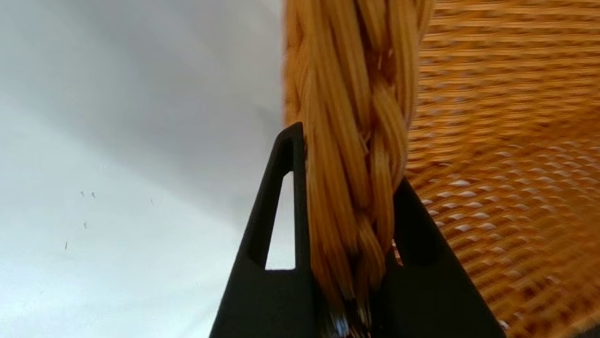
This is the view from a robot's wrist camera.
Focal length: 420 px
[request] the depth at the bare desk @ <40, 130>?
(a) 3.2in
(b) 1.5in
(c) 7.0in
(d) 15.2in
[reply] c
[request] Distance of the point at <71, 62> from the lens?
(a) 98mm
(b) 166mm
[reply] b
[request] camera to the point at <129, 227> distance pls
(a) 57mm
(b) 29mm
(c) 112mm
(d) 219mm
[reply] d
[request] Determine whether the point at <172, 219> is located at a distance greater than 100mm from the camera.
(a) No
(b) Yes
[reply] b
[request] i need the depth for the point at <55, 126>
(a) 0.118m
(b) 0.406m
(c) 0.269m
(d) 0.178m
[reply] d
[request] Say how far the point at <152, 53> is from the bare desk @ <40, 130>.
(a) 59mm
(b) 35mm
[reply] a
